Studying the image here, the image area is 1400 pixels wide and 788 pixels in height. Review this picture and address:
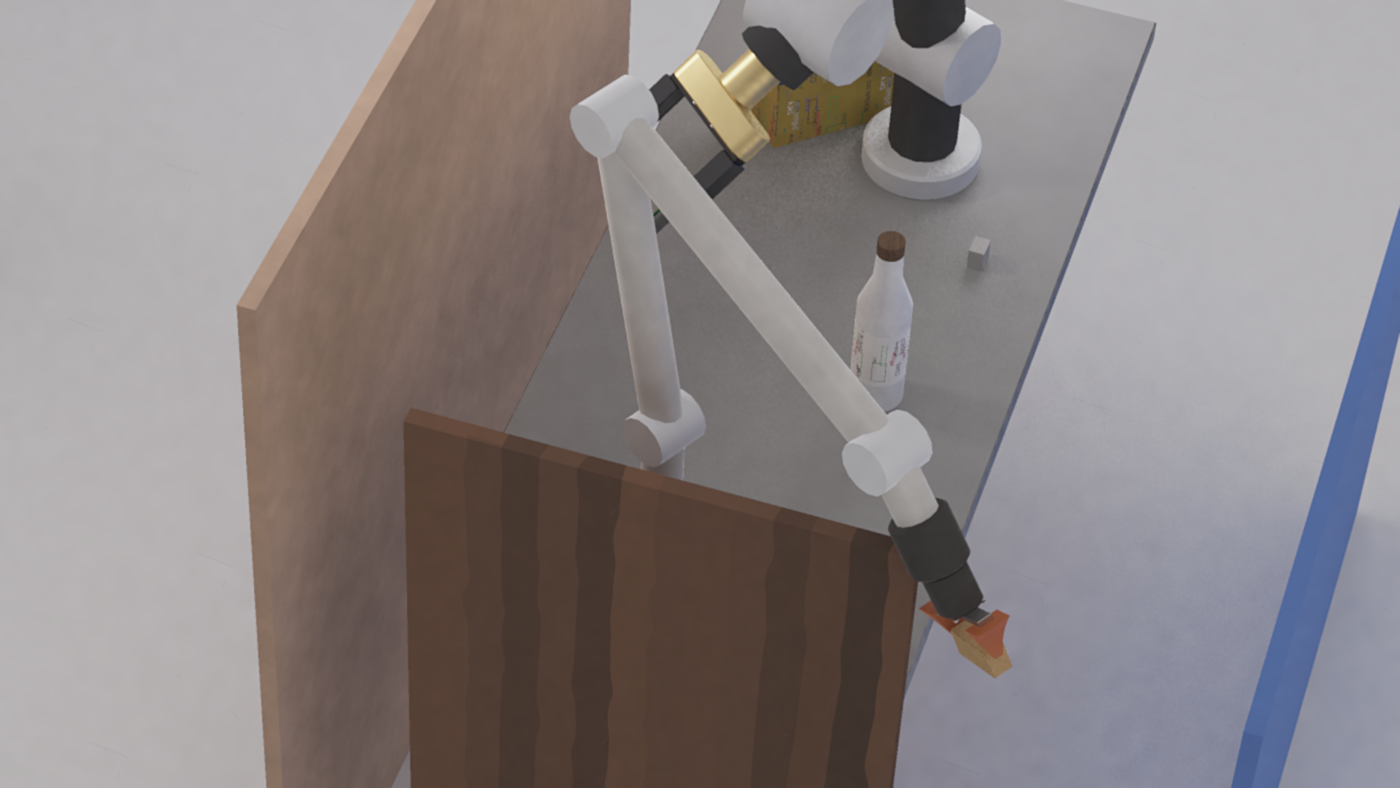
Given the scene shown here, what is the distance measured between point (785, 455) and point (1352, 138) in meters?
1.806

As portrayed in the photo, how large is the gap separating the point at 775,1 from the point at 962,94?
0.519 meters

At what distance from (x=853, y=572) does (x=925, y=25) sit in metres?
0.795

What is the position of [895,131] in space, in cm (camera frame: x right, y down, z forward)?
(22.5, -30.1, 453.0)

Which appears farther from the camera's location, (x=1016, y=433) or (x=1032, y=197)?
(x=1016, y=433)

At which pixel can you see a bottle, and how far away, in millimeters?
[883, 325], 4210 millimeters

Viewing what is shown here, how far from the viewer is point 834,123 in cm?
460.9

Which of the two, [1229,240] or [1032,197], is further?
[1229,240]

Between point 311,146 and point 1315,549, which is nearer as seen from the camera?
point 1315,549

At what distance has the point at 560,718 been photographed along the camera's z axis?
414.4cm

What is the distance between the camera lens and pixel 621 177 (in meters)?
3.826

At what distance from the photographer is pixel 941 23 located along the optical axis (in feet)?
14.339

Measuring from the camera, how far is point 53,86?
5.744m

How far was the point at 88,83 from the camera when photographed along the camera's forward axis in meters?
5.751

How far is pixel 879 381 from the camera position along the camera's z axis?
427.1 cm

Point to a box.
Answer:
[978,652]

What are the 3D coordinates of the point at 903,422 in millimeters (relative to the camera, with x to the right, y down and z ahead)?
(192, 27, 3722)

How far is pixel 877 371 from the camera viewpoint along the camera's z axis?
4.260m

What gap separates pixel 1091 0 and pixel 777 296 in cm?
234.0
